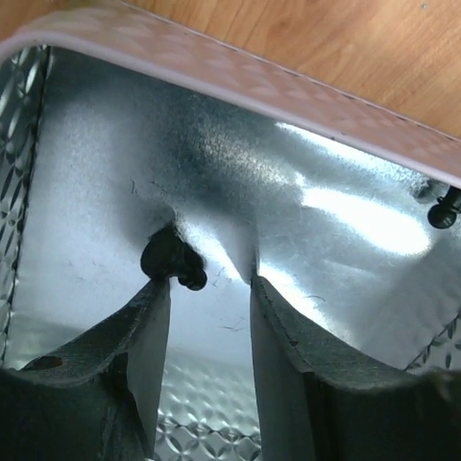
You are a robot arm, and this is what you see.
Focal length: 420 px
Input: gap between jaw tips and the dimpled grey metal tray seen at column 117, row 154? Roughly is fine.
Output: 6cm
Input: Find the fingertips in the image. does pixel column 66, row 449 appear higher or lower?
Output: lower
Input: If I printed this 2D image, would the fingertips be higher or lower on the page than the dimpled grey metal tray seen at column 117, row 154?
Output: lower
